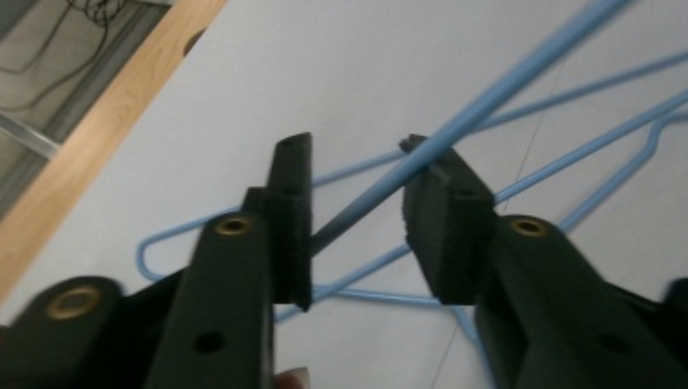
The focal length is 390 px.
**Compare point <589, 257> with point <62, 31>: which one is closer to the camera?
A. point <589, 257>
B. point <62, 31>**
A. point <589, 257>

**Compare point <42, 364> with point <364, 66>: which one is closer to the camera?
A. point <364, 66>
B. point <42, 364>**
B. point <42, 364>

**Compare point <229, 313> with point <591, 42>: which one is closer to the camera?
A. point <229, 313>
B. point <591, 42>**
A. point <229, 313>

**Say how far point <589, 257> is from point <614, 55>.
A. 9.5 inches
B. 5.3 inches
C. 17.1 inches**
B. 5.3 inches

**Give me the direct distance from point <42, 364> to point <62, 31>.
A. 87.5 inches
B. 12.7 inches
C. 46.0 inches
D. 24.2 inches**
A. 87.5 inches

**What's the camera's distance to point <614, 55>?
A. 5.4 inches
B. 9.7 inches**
B. 9.7 inches

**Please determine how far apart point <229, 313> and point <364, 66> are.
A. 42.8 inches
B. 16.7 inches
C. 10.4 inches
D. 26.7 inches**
C. 10.4 inches

